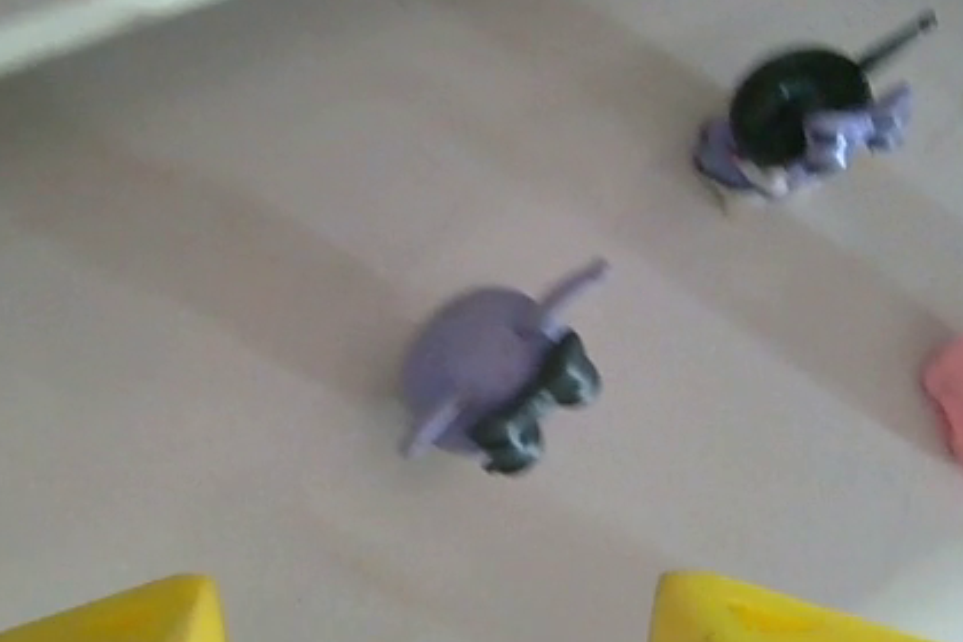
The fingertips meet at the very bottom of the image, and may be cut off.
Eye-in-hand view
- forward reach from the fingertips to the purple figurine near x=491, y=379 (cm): 8.4
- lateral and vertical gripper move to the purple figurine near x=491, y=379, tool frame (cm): 1.1 right, 2.2 down
